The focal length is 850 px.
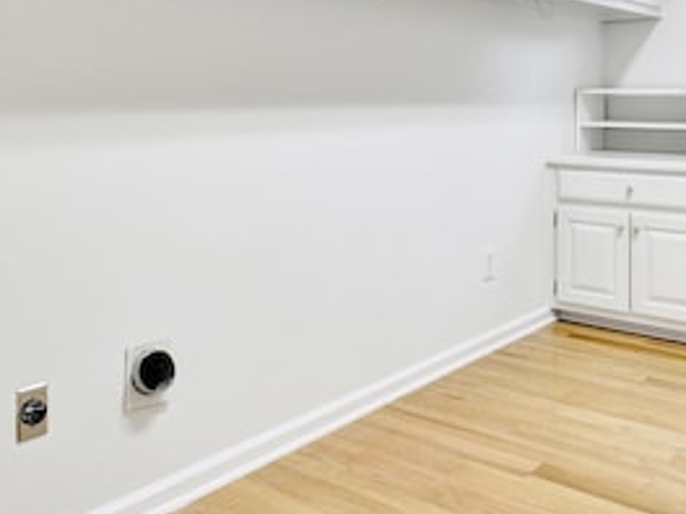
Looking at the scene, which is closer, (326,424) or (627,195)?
(326,424)

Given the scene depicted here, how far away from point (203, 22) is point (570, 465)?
1.63 m

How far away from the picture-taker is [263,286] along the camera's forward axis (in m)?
2.52

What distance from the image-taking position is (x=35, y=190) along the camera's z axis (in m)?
1.94

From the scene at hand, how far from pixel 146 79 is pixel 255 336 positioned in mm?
816

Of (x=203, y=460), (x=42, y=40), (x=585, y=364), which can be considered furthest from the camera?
(x=585, y=364)

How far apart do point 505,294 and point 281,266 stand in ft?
4.52

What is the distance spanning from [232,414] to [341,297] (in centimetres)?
54

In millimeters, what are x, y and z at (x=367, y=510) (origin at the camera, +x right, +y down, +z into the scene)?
(68, 640, 2299)

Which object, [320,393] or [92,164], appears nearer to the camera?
[92,164]

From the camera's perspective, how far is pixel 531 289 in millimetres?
3805

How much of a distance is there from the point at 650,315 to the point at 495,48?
1327mm

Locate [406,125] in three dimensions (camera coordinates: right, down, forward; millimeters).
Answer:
(227, -469, 2984)

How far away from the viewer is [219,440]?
2.46 meters

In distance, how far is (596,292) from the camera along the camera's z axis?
379 cm

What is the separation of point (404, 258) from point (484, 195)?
58 centimetres

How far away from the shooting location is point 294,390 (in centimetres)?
268

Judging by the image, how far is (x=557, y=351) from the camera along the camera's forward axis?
3.55 metres

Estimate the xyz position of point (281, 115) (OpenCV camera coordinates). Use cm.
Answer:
(-18, -42, 250)

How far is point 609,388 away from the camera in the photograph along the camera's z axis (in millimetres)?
3137

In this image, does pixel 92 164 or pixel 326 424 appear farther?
pixel 326 424

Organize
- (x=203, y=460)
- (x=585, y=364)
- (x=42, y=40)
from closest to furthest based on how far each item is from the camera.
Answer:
(x=42, y=40) → (x=203, y=460) → (x=585, y=364)

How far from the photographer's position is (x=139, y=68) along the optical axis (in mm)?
2104
